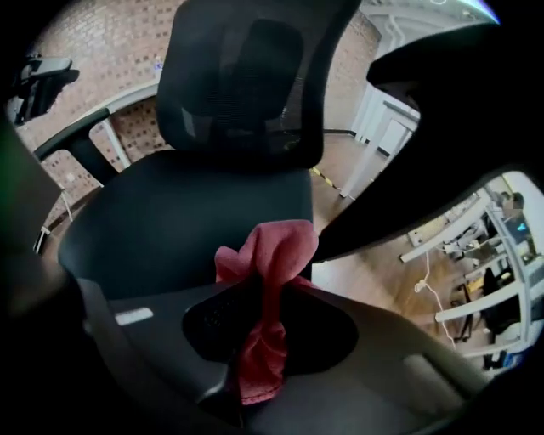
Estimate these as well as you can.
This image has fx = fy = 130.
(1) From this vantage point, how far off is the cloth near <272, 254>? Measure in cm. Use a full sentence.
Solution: The camera sees the cloth near <272, 254> at a depth of 10.5 cm.
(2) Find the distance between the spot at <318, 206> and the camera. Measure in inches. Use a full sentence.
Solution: The spot at <318, 206> is at a depth of 35.7 in.
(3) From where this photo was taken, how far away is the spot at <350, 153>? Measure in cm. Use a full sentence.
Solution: The z-distance from the camera to the spot at <350, 153> is 163.0 cm.
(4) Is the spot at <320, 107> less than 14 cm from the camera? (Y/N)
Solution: N.
